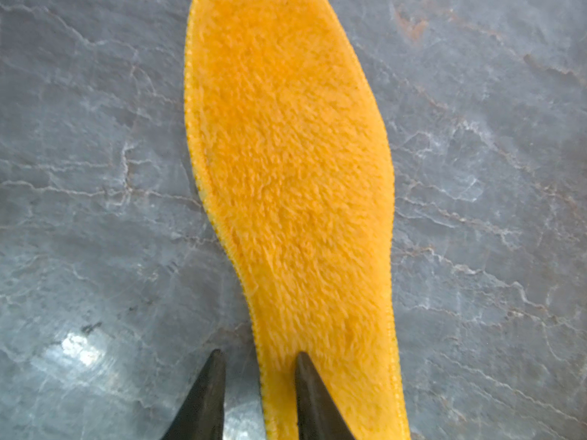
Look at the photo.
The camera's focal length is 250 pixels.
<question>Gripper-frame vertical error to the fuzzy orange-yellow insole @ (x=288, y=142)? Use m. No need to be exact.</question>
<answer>0.07 up</answer>
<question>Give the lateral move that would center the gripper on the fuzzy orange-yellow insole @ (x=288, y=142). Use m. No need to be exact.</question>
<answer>0.01 to the right</answer>
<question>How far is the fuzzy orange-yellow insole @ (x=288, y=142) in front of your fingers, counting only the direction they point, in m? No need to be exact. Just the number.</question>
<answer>0.03</answer>
